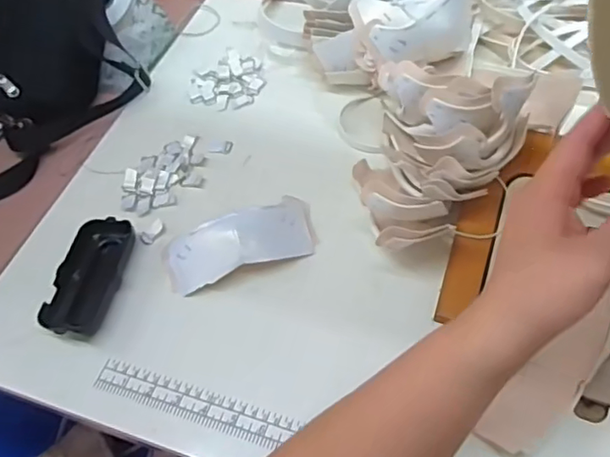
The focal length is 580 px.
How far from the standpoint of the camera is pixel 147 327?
522 millimetres

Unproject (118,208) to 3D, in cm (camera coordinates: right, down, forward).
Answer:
(-18.2, -2.1, 59.1)

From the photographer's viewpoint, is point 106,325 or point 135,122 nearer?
point 106,325

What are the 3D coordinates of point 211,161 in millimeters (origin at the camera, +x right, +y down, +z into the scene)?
(-96, -72, 612)

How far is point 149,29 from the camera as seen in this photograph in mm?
705

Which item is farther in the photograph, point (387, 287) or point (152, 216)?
point (152, 216)

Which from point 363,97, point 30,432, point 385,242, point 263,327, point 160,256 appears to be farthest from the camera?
point 30,432

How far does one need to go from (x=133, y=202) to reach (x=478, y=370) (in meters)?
0.407

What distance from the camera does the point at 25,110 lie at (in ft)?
2.302

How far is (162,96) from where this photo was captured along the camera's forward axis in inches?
26.76

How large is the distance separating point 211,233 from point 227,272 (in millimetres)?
37

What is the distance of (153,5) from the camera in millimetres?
716

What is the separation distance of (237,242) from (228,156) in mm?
139

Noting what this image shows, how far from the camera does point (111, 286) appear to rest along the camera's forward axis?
54.5 centimetres

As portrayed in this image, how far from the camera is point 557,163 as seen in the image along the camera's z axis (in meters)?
0.294

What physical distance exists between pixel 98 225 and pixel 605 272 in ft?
1.484

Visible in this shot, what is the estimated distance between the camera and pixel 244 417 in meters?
0.467

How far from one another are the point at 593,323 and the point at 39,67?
0.644 m

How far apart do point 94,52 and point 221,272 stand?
390 millimetres

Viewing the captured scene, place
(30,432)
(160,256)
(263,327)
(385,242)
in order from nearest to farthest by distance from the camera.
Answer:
(385,242)
(263,327)
(160,256)
(30,432)

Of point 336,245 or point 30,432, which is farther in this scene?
point 30,432

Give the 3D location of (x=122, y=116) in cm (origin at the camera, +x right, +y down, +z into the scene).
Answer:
(-20.4, -12.9, 66.9)

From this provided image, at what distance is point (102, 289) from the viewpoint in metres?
0.546
